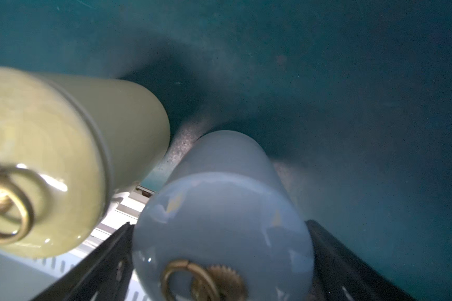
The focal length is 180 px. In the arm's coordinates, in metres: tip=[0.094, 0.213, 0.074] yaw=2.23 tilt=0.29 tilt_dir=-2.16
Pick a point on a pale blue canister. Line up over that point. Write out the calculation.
Pale blue canister: pixel (217, 177)
Going straight down, the gripper lands at: (216, 237)
Gap right in the picture: about 0.003 m
Gap up in the picture: about 0.041 m
Picture right, in the arm's axes = (cos(yaw), sin(yaw)) = (cos(2.23), sin(2.23)) = (-0.612, 0.790)
Picture up, in the arm's axes = (-sin(yaw), cos(yaw)) = (-0.790, -0.612)
Move = gap right * picture right + gap up * picture up = 0.003 * (-0.612, 0.790) + 0.041 * (-0.790, -0.612) = (-0.034, -0.023) m
Target = tip + move = (0.094, 0.213) + (-0.034, -0.023) = (0.060, 0.190) m
Distance to move = sqrt((-0.034)^2 + (-0.023)^2) = 0.041 m
Already lined up (within 0.02 m)? 0.041 >= 0.02, so no
